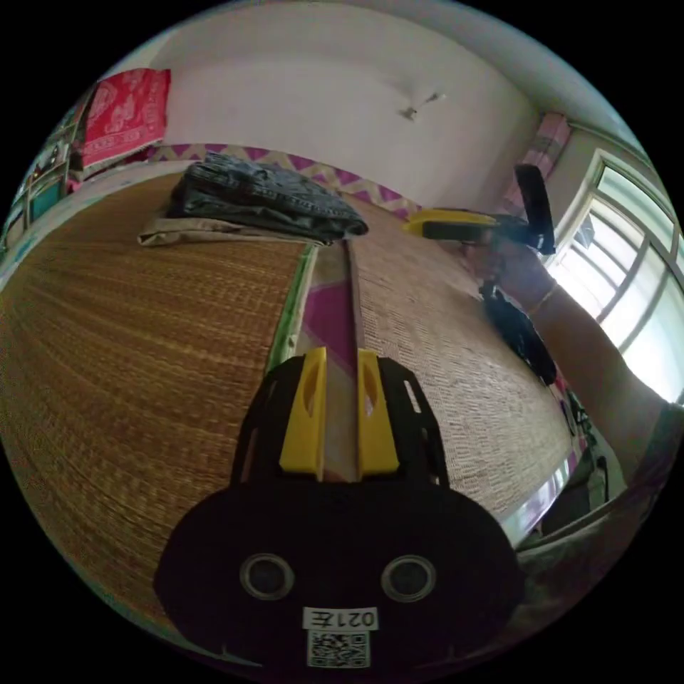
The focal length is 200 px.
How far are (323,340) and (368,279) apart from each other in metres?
0.216

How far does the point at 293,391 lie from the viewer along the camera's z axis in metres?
0.090

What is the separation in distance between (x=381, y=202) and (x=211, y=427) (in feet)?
6.293

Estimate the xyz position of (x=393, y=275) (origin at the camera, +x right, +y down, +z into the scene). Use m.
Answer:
(0.130, -0.195, 0.510)

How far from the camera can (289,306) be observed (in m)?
0.270

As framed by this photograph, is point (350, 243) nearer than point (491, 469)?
No

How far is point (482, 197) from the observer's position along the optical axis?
1.284 m

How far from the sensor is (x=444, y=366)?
0.353 m

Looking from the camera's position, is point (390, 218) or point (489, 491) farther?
point (390, 218)

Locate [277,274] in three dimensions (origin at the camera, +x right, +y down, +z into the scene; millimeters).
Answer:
(-109, -118, 301)

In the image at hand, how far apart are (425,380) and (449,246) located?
1.747m

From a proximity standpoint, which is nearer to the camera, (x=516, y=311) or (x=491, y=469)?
(x=491, y=469)

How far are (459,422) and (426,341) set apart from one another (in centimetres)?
16.4

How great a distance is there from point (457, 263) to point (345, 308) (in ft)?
3.906

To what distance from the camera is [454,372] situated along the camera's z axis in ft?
1.165

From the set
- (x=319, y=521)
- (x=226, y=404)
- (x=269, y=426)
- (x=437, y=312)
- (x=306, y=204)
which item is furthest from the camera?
(x=437, y=312)

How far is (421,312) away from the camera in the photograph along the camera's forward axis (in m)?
0.441

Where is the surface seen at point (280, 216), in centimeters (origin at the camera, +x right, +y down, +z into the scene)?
(-13.3, -26.8, 34.7)

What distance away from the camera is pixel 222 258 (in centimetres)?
27.5

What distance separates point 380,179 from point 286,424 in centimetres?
192.1

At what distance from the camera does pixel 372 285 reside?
419 mm

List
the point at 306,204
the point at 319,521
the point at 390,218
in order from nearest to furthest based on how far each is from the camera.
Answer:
the point at 319,521, the point at 306,204, the point at 390,218

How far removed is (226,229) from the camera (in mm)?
299
